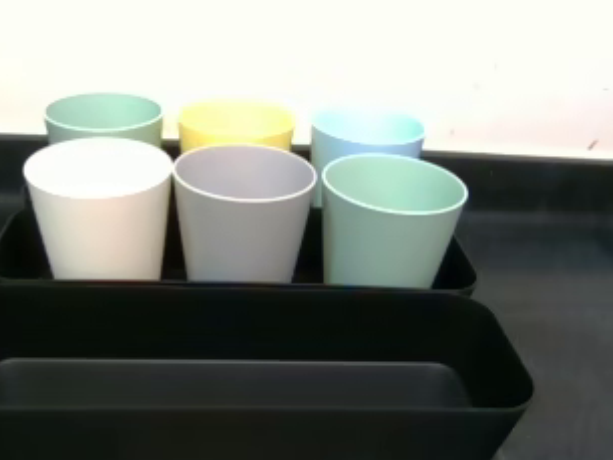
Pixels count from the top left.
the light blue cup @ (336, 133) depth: 0.447 metres.
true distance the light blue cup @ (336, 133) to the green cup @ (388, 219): 0.140 metres.
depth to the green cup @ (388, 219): 0.329 metres.
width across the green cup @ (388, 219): 0.068 metres.
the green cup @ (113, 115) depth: 0.443 metres.
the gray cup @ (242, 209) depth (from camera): 0.322 metres.
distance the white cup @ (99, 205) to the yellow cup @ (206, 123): 0.148 metres.
